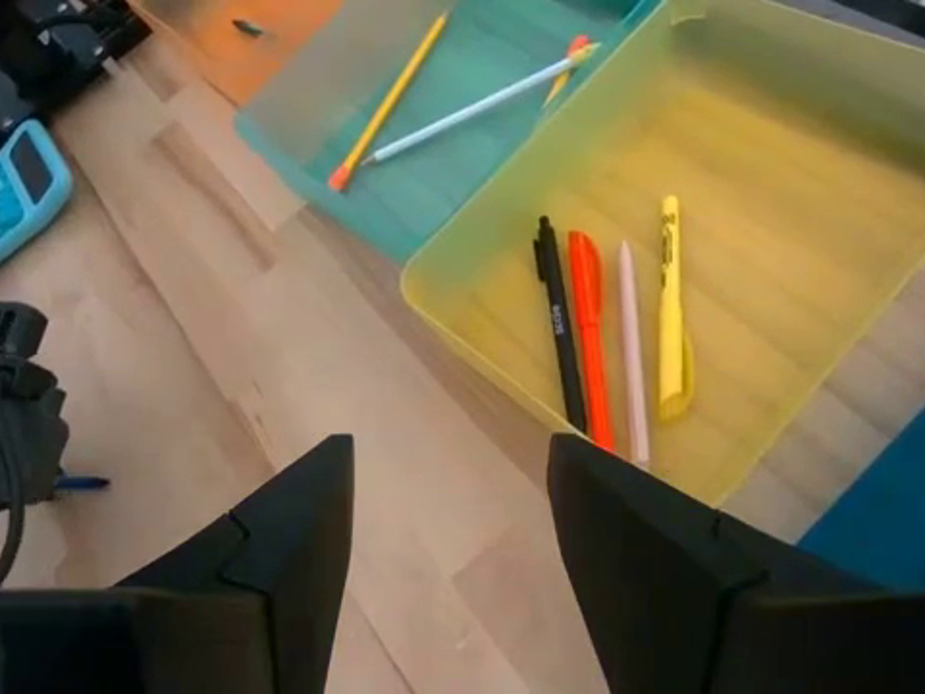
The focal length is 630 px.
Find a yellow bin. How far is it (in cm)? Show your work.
Location: (823, 135)
Edges: (584, 87), (867, 325)
Apparent size = √((867 − 584)² + (325 − 87)²) = 370 px
Actual size ≈ 20.1 cm
Distance from the camera = focal length × actual size ÷ apparent size = 630 × 20.1 ÷ 370 = 34.2 cm
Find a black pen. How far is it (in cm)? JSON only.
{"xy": [546, 243], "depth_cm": 38.5}
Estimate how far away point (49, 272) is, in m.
0.517
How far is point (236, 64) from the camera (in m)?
0.564
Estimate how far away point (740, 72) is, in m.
0.386
